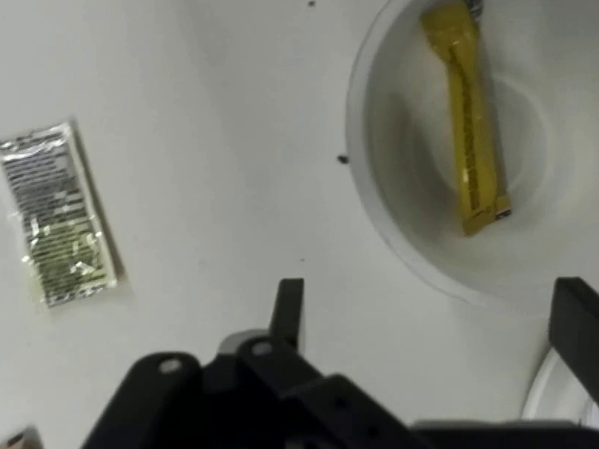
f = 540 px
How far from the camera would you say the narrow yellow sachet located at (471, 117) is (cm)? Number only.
25.8
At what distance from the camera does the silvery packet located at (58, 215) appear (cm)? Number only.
25.1
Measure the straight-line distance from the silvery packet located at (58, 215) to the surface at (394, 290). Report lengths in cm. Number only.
16.0
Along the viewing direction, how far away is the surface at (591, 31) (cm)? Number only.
24.9
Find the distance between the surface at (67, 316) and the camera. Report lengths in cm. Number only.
25.3
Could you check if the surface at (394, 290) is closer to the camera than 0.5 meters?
yep
